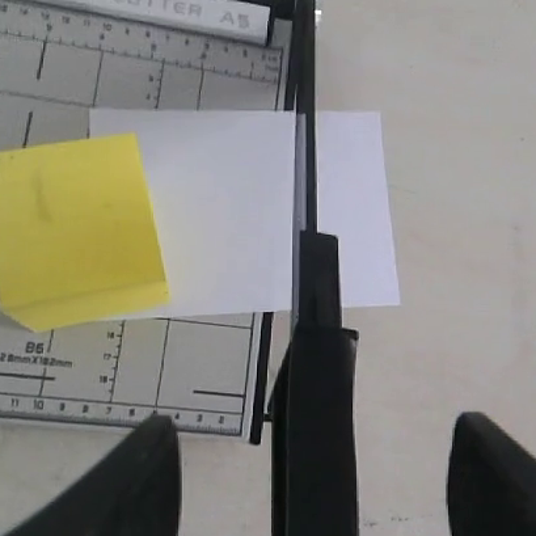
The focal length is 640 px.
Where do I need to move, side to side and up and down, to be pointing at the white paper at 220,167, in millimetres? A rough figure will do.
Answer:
Left 47 mm / up 14 mm.
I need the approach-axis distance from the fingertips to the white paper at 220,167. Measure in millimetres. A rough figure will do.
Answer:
226 mm.
